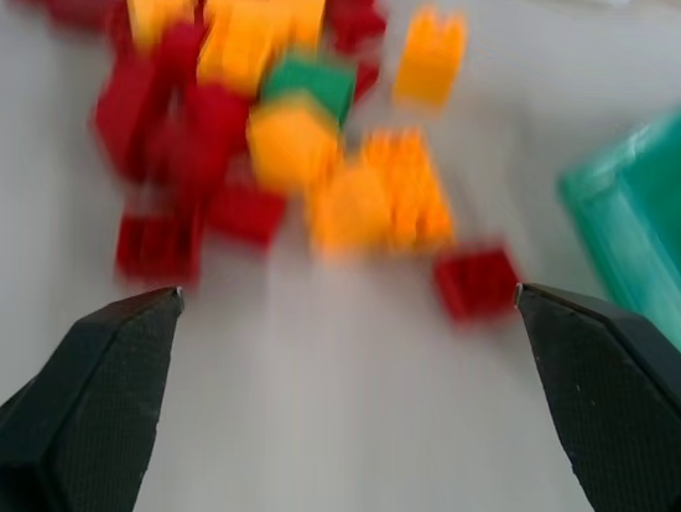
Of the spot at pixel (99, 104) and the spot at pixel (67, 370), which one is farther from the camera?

spot at pixel (99, 104)

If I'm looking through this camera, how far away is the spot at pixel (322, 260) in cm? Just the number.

20.2

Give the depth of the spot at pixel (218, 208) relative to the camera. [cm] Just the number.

18.5

